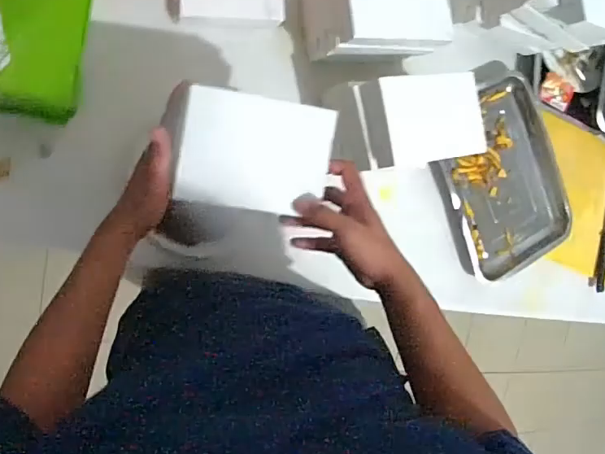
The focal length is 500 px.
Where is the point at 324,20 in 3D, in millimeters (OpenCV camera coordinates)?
(39, -306, 703)

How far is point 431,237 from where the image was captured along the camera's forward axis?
84.5cm

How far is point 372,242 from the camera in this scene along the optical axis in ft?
1.74

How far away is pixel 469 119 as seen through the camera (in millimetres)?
721

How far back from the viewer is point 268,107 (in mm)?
518

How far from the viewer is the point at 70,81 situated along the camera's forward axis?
60.3 cm

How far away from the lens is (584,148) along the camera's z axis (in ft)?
3.18

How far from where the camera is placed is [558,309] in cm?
94.5

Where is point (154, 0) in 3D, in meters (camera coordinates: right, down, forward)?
(-0.223, -0.350, 0.692)

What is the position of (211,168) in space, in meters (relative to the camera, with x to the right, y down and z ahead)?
(-0.094, -0.061, 0.508)

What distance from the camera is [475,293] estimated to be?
858mm

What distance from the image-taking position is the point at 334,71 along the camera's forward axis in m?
0.78
